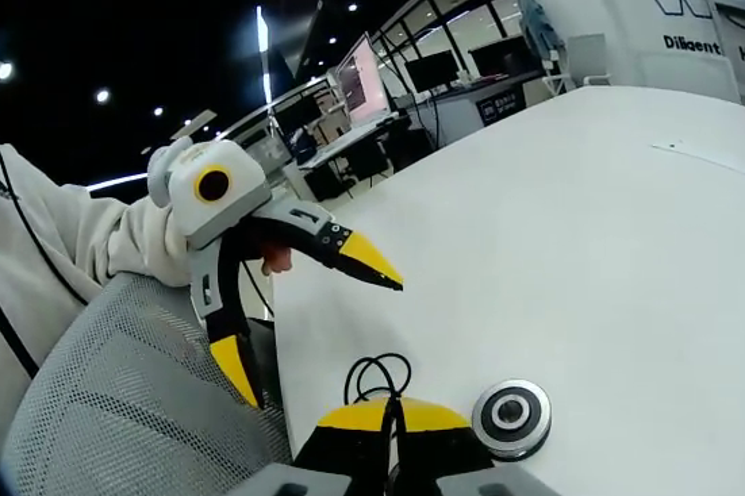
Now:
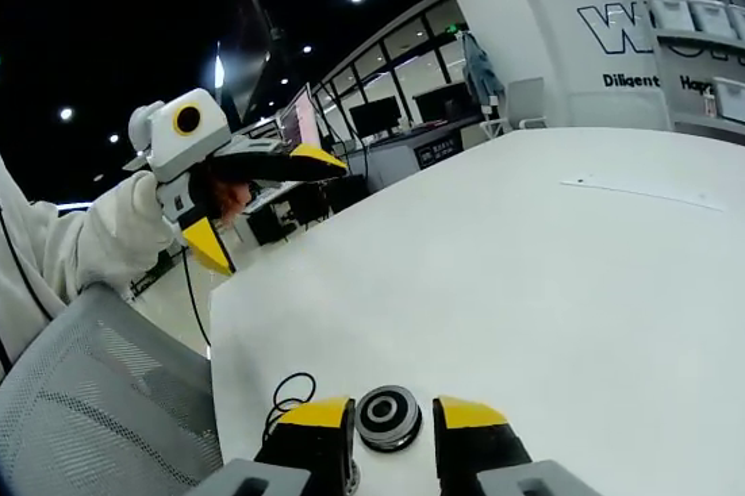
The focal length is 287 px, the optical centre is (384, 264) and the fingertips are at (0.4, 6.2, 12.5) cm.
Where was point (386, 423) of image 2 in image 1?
[515, 430]
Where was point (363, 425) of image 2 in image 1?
[484, 430]
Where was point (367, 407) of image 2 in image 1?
[490, 408]
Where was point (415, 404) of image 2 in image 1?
[549, 405]
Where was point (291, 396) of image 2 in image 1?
[380, 384]
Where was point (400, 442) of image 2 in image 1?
[525, 451]
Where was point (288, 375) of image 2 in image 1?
[372, 355]
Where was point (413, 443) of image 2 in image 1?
[538, 451]
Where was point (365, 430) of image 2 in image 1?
[487, 437]
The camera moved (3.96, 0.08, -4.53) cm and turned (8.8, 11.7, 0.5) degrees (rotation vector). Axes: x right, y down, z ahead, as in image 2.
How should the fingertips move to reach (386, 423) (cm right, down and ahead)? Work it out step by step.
In image 1: (515, 430)
Lens distortion: too large to triangulate
Depth by eye: about 15.2 cm
Right of the camera: about 0.1 cm
Down from the camera: about 9.5 cm
From the fingertips = (right, down, depth) - fingertips = (0.1, 9.5, 15.2) - (0.4, 6.2, 12.5) = (-0.3, 3.3, 2.7) cm
Between the fingers? no
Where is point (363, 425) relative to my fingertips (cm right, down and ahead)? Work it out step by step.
In image 1: (484, 430)
Lens distortion: too large to triangulate
Depth by eye: about 15.7 cm
Right of the camera: about -1.3 cm
Down from the camera: about 9.9 cm
From the fingertips = (right, down, depth) - fingertips = (-1.3, 9.9, 15.7) - (0.4, 6.2, 12.5) = (-1.7, 3.7, 3.2) cm
Between the fingers? no
